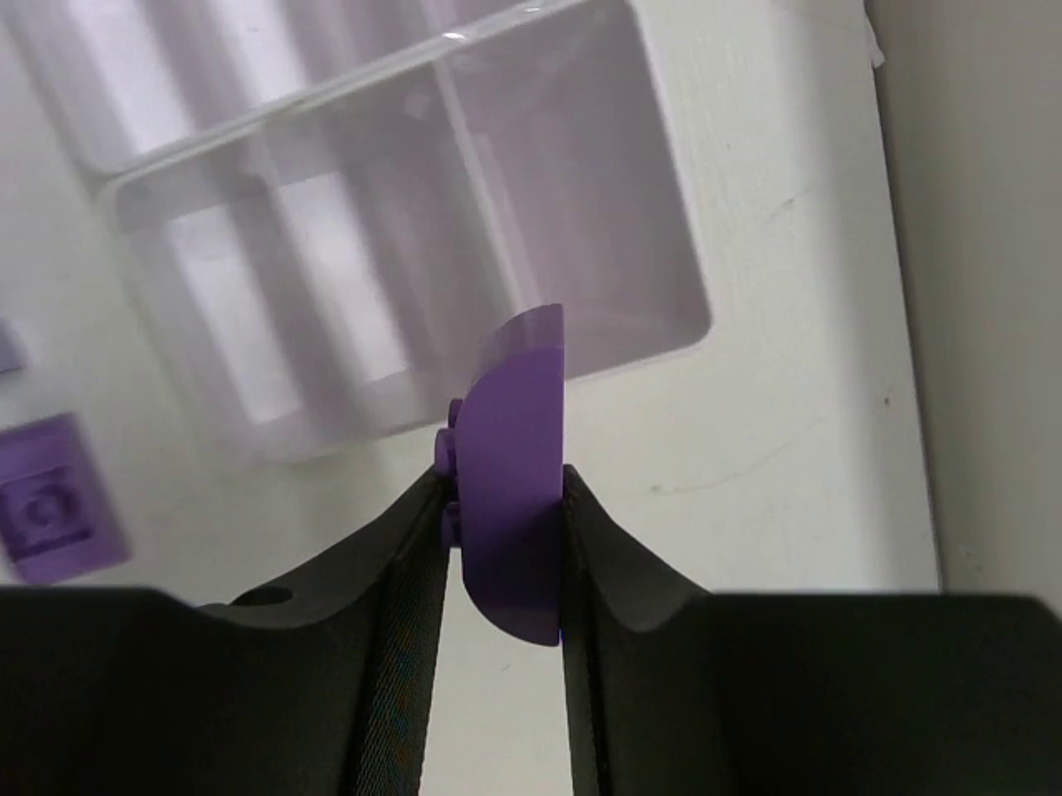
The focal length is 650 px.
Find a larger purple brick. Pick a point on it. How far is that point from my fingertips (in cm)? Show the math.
Where the fingertips would meet: pixel (503, 480), depth ~ 14.9 cm
Larger purple brick: pixel (60, 534), depth ~ 24.1 cm
Ahead = object depth - fingertip depth = 24.1 - 14.9 = 9.2 cm
Right of the fingertips ~ -17.1 cm
Down from the fingertips ~ 3.1 cm
Straight-line distance = sqrt(ahead**2 + right**2 + down**2) = sqrt(9.2**2 + (-17.1)**2 + 3.1**2) = 19.7 cm
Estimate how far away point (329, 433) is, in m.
0.283
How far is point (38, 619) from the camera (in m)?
0.034
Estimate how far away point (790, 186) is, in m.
0.337
